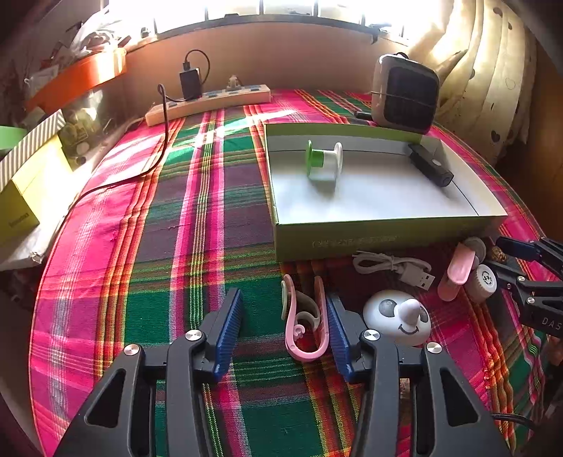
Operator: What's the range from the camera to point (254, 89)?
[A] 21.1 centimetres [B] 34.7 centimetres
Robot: [B]
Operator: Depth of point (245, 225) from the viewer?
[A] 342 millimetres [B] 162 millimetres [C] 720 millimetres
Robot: [B]
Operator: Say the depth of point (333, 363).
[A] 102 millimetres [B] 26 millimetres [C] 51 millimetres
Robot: [A]
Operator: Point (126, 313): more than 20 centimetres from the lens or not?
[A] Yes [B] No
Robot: [B]
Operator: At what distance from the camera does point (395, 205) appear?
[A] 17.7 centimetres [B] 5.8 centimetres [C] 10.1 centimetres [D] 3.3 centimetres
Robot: [A]
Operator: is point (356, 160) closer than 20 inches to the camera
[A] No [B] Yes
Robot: [B]
